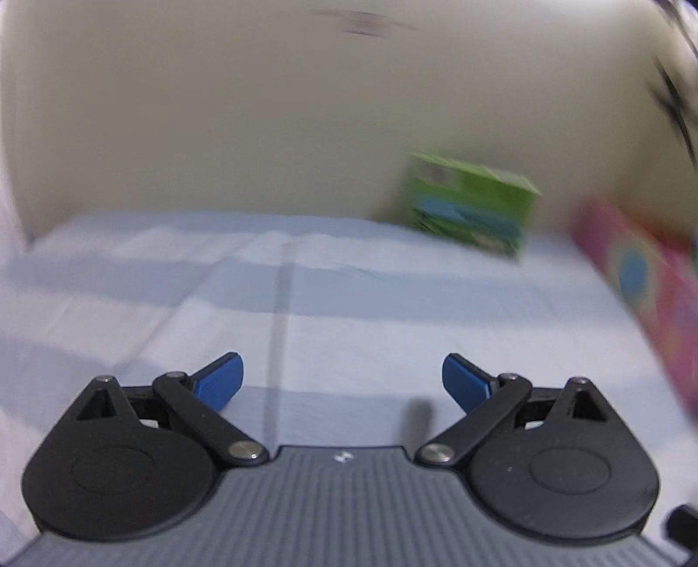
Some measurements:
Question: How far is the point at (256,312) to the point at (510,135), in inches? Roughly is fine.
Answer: Somewhere around 12 inches.

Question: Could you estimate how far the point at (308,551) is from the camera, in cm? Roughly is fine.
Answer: The camera is 4 centimetres from the point at (308,551).

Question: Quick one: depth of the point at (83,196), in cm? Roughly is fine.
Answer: Close to 33 centimetres.

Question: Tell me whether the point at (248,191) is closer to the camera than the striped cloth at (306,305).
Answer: No.

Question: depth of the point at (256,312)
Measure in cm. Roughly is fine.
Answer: Close to 21 centimetres.

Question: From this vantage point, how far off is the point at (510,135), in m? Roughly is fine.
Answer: 0.29 metres from the camera.

